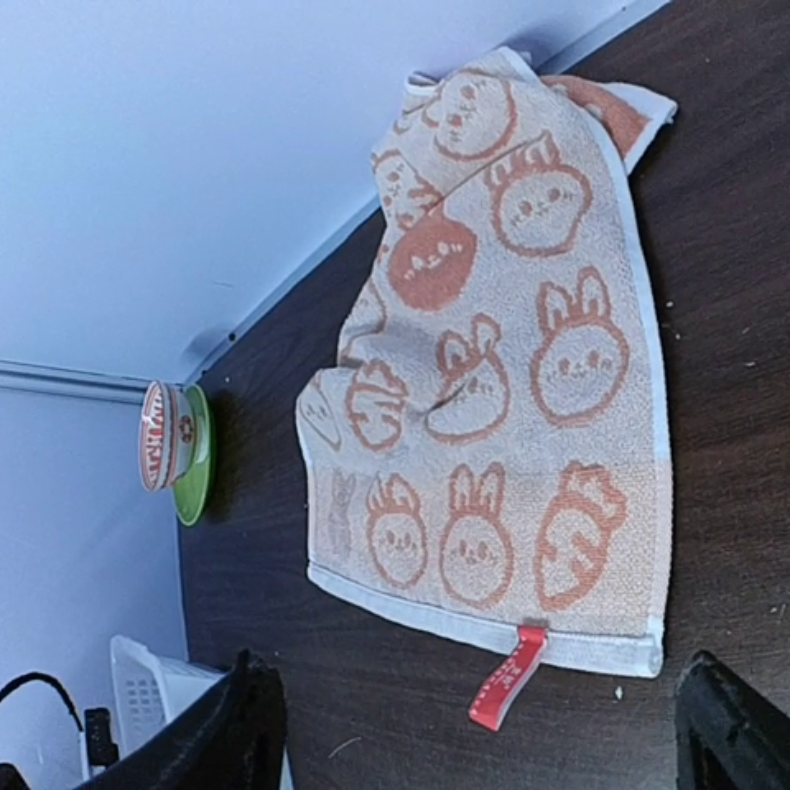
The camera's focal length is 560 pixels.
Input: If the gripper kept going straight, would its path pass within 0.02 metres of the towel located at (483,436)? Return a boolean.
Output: false
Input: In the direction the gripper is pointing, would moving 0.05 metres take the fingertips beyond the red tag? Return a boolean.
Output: false
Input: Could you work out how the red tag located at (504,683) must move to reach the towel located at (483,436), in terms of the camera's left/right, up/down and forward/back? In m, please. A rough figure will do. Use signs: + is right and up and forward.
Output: [-0.01, 0.10, 0.05]
